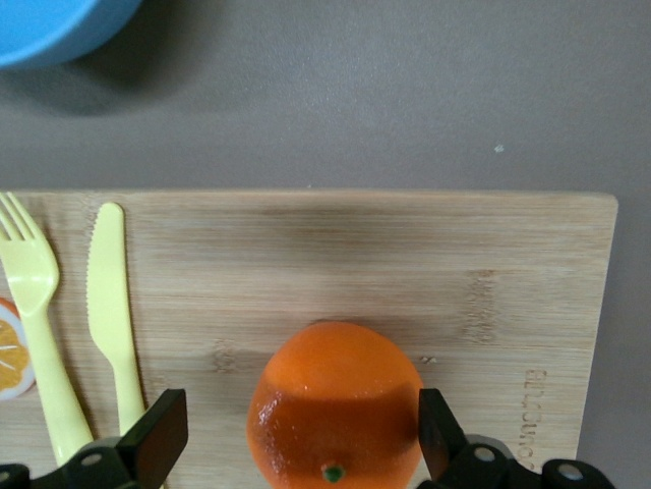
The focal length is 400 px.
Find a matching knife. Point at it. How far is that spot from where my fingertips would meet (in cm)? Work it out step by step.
Where the fingertips would meet: pixel (304, 398), depth ≈ 16.4 cm
Matching knife: pixel (113, 311), depth ≈ 19.1 cm
Ahead = object depth − fingertip depth = 19.1 − 16.4 = 2.7 cm
Right of the fingertips ≈ -9.5 cm
Down from the fingertips ≈ -3.2 cm
Straight-line distance = √(ahead² + right² + down²) = √(2.7² + (-9.5)² + (-3.2)²) = 10.4 cm
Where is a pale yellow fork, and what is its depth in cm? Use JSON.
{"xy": [40, 326], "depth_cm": 19.0}
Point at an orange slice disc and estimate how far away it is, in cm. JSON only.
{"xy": [12, 347], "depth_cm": 19.7}
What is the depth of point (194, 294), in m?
0.19
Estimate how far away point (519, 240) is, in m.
0.18
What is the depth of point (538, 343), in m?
0.19
